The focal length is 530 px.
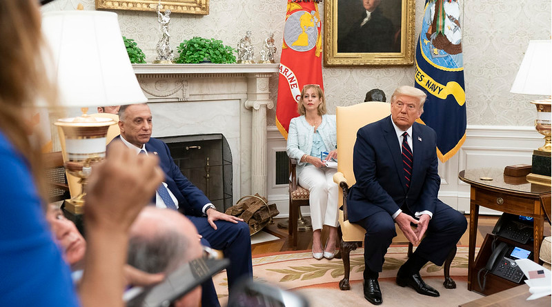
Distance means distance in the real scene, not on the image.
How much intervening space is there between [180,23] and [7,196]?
15.3ft

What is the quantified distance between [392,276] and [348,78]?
2479 mm

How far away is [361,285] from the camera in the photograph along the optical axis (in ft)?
12.3

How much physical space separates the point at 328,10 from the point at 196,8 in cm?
140

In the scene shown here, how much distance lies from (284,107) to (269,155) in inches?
27.4

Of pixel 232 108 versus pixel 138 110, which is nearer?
pixel 138 110

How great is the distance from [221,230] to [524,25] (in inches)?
159

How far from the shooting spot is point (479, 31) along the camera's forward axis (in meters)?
5.49

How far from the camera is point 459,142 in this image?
5.30 meters

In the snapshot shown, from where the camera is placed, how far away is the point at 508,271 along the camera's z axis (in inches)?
135

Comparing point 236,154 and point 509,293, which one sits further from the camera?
point 236,154

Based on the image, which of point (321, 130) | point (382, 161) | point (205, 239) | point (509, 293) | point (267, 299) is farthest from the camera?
point (321, 130)

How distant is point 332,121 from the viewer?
4863mm

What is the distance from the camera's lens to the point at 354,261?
4227mm

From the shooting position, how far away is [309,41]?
16.8 feet

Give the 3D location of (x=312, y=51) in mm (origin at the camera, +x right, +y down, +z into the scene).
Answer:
(360, -995, 5133)

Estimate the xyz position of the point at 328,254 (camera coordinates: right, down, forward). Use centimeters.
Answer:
(42, 81, 424)

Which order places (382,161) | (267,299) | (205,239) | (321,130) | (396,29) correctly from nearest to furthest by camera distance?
(267,299)
(205,239)
(382,161)
(321,130)
(396,29)

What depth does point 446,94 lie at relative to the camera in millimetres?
5223

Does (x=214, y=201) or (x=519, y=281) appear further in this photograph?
(x=214, y=201)

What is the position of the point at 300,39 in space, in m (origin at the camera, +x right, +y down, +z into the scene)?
(0.24, -1.10, 5.09)

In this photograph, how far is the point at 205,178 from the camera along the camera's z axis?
5.27 metres

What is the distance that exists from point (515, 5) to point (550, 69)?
7.79 ft
